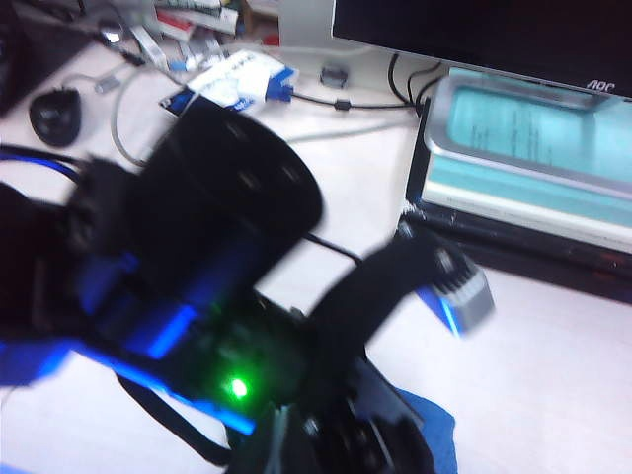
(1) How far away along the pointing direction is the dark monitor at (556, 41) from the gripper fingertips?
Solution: Around 39.1 centimeters to go.
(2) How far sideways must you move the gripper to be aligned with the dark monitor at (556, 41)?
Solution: My estimate is 21.8 centimeters to the right.
